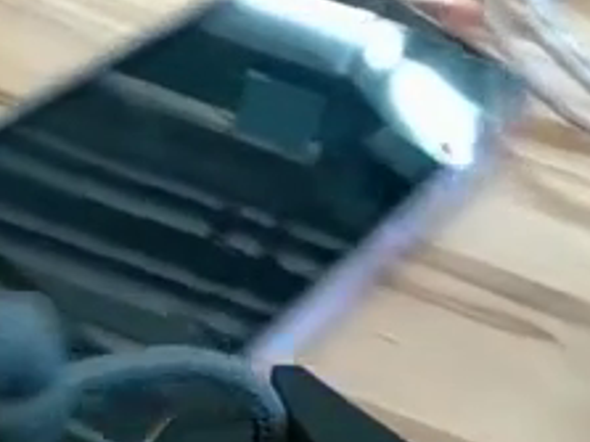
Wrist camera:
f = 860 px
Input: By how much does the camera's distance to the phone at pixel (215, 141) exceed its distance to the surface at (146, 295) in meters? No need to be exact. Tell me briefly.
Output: Looks like 0.03 metres.
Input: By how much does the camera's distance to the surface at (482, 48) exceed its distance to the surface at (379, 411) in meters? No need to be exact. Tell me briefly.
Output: Looks like 0.07 metres.
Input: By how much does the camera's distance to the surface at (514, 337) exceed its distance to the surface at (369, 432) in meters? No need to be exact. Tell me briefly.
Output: Looks like 0.10 metres.
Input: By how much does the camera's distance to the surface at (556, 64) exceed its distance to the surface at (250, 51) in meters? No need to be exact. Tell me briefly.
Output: Looks like 0.04 metres.
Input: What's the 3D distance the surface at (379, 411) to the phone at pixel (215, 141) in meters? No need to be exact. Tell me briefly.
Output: 0.07 metres or so.
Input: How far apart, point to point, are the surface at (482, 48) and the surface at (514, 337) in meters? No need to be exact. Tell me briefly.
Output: 0.09 metres or so.
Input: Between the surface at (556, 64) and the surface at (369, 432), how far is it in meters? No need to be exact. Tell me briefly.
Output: Approximately 0.18 metres.
